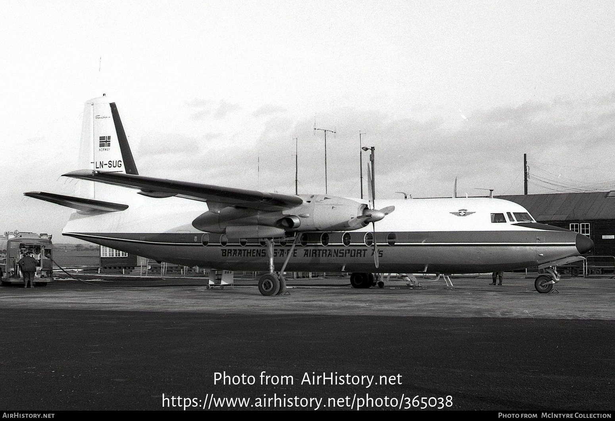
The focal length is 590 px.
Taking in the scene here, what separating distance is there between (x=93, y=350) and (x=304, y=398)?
13.7 ft

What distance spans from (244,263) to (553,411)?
61.5 feet

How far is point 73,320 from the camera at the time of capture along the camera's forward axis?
12711mm

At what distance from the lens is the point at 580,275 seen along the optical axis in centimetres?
3978

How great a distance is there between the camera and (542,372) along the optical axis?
703cm

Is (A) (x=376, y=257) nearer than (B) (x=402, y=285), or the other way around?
(A) (x=376, y=257)

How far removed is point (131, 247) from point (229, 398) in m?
20.2

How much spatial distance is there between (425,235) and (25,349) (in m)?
15.0

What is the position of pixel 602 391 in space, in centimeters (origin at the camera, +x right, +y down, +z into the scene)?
(306, 187, 609)

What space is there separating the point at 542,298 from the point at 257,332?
1127 cm

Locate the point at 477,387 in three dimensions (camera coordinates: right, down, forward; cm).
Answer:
(183, 189, 628)

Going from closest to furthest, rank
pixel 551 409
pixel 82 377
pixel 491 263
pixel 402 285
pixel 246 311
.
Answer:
pixel 551 409
pixel 82 377
pixel 246 311
pixel 491 263
pixel 402 285

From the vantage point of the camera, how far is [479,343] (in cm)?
923

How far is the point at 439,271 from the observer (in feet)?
70.3

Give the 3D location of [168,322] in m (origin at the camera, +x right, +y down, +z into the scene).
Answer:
(-2.92, 2.34, 12.28)

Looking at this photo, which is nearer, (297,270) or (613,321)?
(613,321)

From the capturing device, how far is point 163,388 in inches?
247

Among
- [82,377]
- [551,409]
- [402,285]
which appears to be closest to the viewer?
[551,409]

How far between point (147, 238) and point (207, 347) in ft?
54.1

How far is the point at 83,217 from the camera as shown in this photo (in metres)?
25.6

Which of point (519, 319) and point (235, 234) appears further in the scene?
point (235, 234)

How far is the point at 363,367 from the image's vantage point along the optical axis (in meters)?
7.35

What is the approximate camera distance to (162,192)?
19.7 meters
